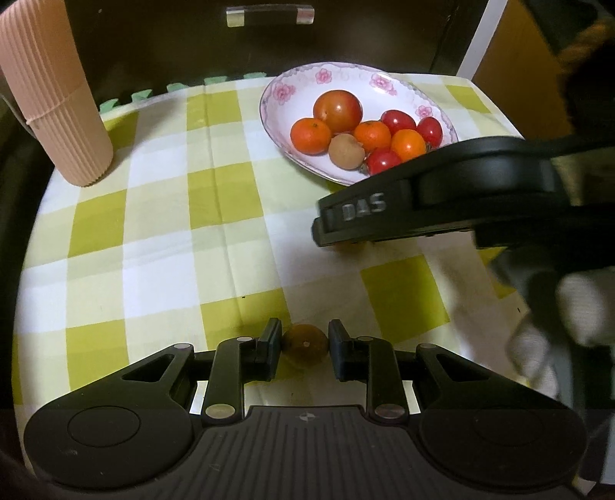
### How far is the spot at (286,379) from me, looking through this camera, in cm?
16.3

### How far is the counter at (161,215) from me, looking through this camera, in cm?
19.8

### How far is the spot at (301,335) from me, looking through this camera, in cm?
13.9

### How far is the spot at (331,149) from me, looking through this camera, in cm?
21.3

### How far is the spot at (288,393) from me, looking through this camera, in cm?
15.9

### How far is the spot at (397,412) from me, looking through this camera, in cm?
6.0

